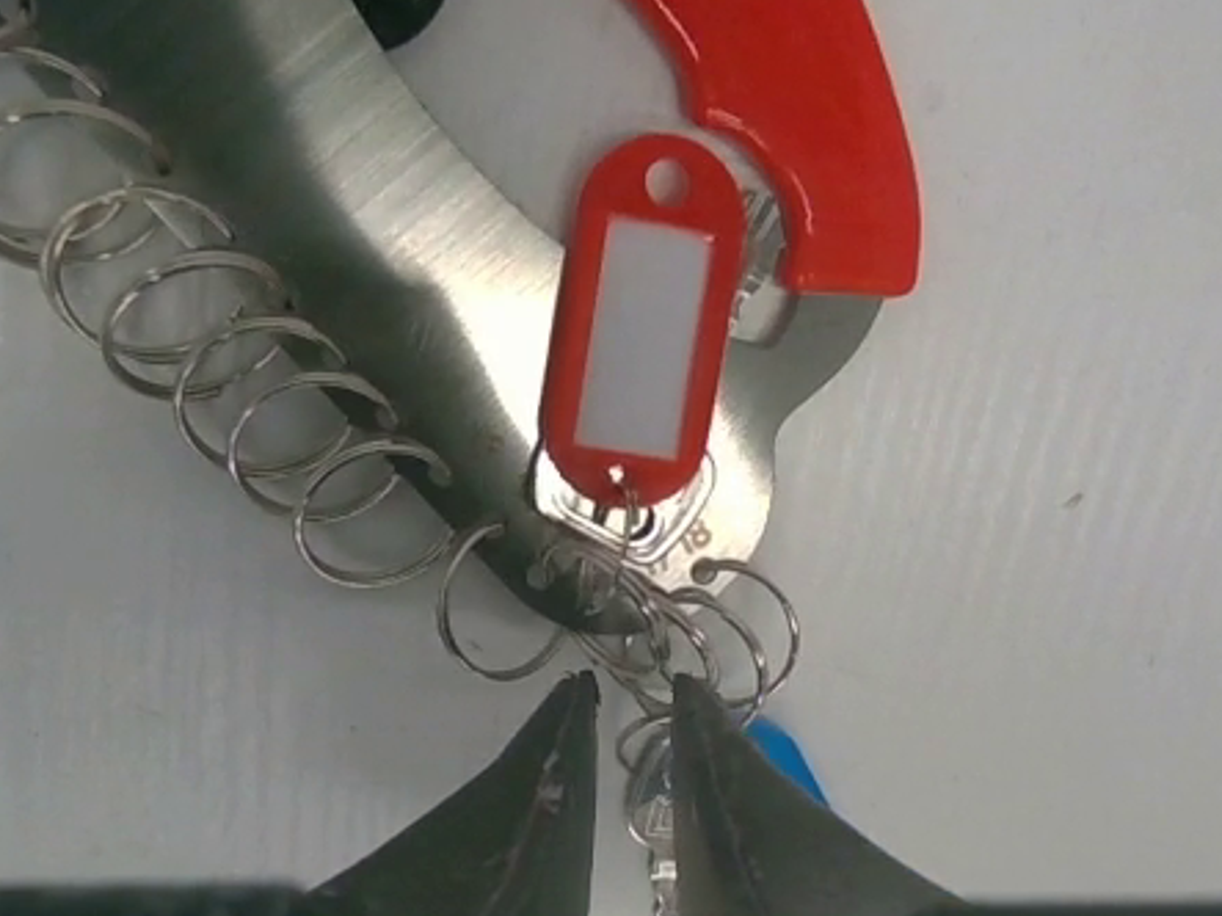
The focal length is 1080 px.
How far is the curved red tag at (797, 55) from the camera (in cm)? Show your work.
Physical size ≈ 2.7 cm
Edges: (695, 121), (867, 11)
Apparent size = √((867 − 695)² + (121 − 11)²) = 204 px
Distance = focal length × physical size / apparent size = 1080 × 2.7 / 204 = 14.3 cm
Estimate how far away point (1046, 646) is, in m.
0.182
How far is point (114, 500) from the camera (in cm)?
14.0
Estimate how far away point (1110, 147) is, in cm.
15.9
